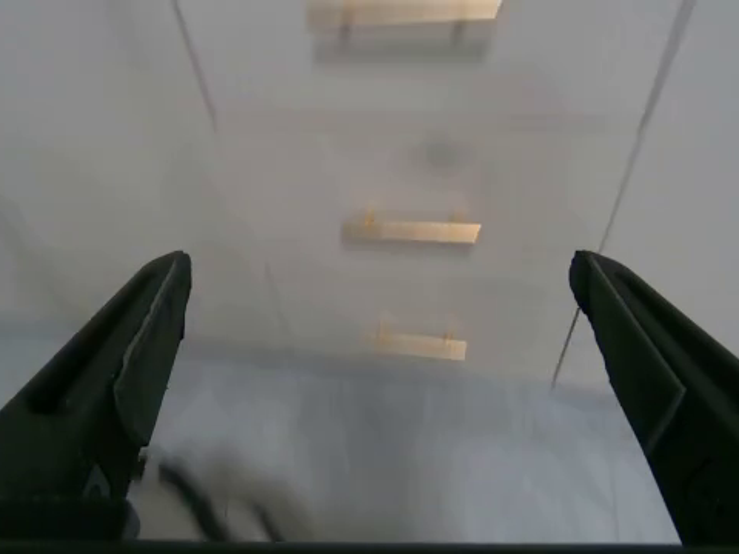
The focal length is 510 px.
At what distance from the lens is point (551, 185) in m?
0.51

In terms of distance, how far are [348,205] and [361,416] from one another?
0.37m

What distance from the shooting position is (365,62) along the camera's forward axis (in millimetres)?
434

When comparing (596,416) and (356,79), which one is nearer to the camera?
(356,79)

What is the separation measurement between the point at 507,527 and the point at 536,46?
60.2 cm

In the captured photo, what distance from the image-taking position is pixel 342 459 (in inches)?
29.86

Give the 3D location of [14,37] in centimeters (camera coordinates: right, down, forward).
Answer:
(-34.5, -23.3, 47.4)

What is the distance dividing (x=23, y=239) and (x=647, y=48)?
847 millimetres

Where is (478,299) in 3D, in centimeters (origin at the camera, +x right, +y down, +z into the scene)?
(14.3, 2.9, 68.0)

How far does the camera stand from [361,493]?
0.73 m

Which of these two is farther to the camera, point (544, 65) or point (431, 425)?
point (431, 425)

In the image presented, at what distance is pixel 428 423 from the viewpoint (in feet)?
2.57

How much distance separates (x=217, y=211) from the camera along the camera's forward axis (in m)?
0.63

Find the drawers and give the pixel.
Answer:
(411, 154)

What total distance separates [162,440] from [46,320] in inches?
15.26

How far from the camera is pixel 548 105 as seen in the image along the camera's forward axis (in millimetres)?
440

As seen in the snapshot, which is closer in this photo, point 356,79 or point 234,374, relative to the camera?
point 356,79

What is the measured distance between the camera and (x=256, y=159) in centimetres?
54.6
